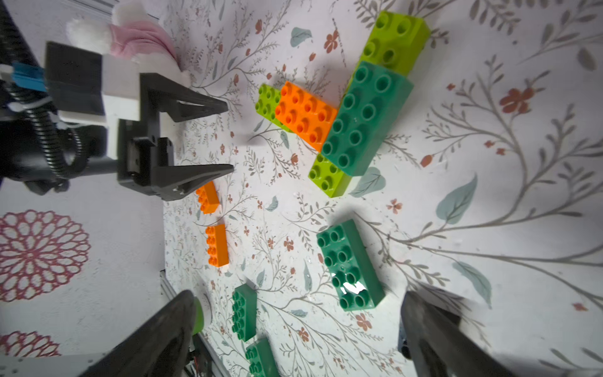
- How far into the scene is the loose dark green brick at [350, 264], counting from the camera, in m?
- 0.172 metres
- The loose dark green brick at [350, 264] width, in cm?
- 3.5 centimetres
